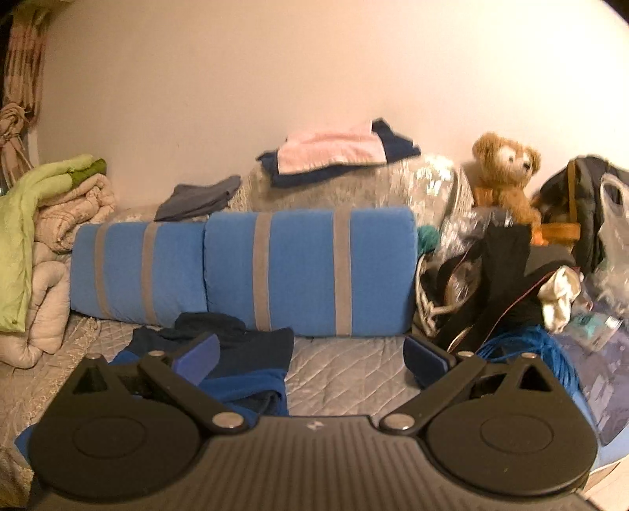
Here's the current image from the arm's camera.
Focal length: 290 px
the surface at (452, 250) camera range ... 27.0 inches.
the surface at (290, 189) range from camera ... 33.7 inches.
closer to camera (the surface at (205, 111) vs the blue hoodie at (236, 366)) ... The blue hoodie at (236, 366).
